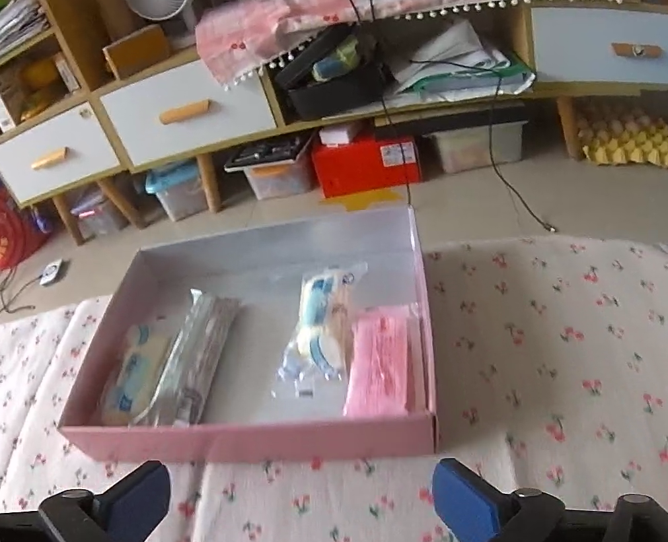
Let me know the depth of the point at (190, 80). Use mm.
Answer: Somewhere near 940 millimeters.
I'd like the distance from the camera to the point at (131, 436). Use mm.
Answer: It's about 276 millimeters away.
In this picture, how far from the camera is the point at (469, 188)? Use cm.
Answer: Roughly 102.8 centimeters.
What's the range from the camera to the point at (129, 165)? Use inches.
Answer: About 42.3 inches from the camera.
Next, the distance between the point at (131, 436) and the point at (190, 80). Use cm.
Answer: I'd say 84.9 centimeters.
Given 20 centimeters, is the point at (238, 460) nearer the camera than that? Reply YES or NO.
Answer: NO
